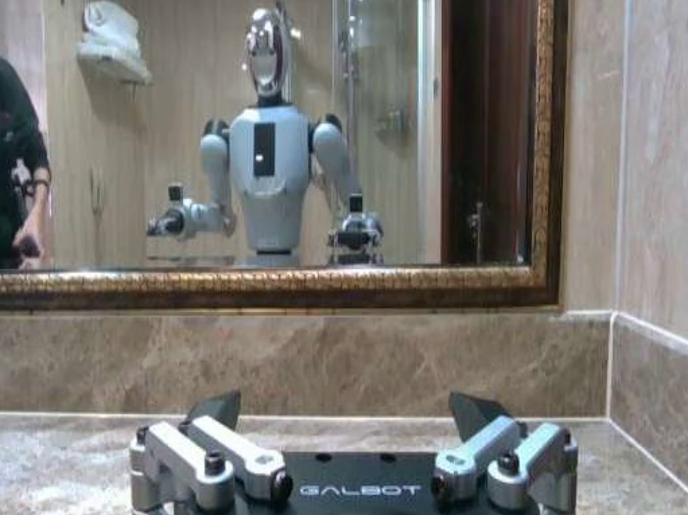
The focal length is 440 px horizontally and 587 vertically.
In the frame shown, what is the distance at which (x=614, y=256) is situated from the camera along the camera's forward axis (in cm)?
66.2

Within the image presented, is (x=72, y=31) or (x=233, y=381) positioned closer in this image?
(x=233, y=381)

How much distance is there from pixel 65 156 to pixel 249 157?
1451 millimetres

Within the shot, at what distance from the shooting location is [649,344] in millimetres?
585

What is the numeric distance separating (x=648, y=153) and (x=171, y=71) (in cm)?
289.3

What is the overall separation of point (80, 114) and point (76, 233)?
50.9 cm

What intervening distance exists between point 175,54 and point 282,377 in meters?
2.692

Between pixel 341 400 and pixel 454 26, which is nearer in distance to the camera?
pixel 341 400

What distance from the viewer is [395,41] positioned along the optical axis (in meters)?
3.003

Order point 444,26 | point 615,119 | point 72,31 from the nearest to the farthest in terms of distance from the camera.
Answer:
point 615,119, point 444,26, point 72,31

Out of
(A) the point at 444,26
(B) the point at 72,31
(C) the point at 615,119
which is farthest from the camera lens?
(B) the point at 72,31

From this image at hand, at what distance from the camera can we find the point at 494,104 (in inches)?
61.68

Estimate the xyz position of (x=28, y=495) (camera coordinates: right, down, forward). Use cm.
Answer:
(-38.2, 21.7, 50.6)

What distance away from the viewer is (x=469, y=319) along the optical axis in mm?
671

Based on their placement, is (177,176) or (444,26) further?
(177,176)

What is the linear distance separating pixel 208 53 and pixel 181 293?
2.550 meters

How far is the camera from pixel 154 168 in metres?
2.888

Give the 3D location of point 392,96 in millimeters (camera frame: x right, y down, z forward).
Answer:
(336, -861, 3153)

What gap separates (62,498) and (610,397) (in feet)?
2.444

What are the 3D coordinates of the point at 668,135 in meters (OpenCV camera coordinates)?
(0.402, -0.114, 0.563)

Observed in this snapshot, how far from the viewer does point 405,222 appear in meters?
3.044

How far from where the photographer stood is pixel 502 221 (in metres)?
1.533

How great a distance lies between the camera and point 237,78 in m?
2.779
